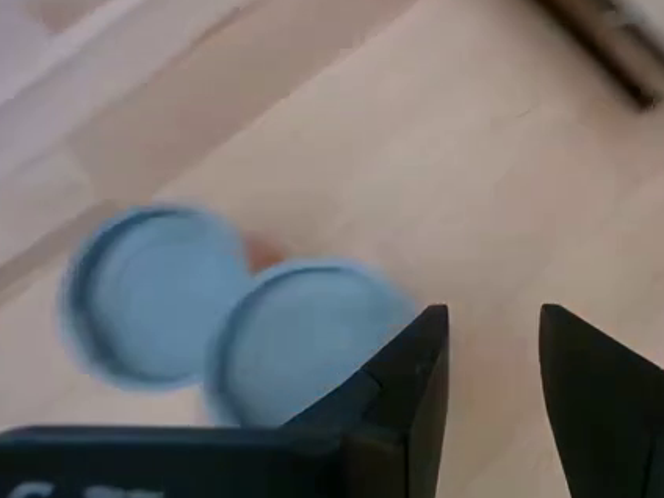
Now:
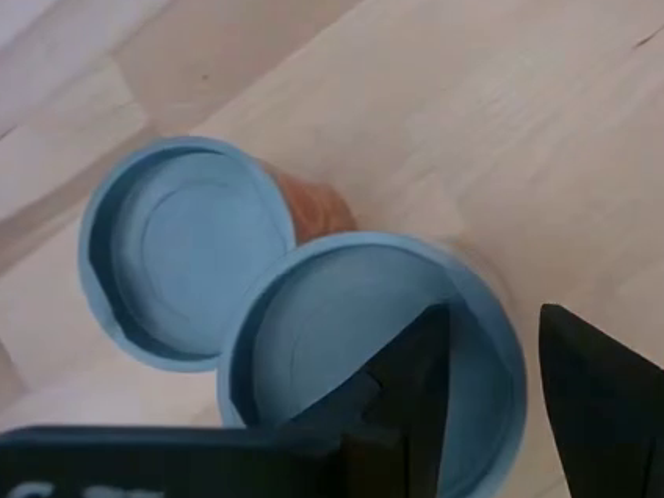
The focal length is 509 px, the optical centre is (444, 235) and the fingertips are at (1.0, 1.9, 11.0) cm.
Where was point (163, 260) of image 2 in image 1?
[133, 305]
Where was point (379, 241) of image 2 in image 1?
[325, 264]
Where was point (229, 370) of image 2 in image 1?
[207, 383]
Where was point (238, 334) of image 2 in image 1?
[212, 352]
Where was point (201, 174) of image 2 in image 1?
[164, 234]
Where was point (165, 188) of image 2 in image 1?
[132, 248]
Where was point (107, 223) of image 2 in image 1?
[84, 278]
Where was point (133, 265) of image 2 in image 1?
[105, 312]
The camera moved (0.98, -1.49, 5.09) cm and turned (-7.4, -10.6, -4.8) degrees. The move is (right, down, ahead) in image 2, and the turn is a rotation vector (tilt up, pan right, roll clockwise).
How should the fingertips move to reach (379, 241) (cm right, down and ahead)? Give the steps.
In image 1: (325, 264)
Lens distortion: small
Corrected for the turn = (325, 264) rotated by (7.4, 10.6, 4.8) degrees = (422, 192)
Disparity in y = 192 - 241 = -49 px
Pixels from centre = 192 - 235 = -43 px
Depth = (focal length * move down - pixels from centre * move ahead) / disparity = (509 * (-1.49) - (-43) * 5.09) / (-49) = (-758.41 - (-218.87)) / (-49) = -539.54 / (-49) = 11.0 cm
Right of the camera = (x - centre x) * depth / focal length = (379 - 444) * 11.0 / 509 = -1.4 cm
Down from the camera = (y - centre y) * depth / focal length = (241 - 235) * 11.0 / 509 = 0.1 cm
From the fingertips = (right, down, depth) - fingertips = (-1.4, 0.1, 11.0) - (1.0, 1.9, 11.0) = (-2.4, -1.8, 0.0) cm
Between the fingers? maybe
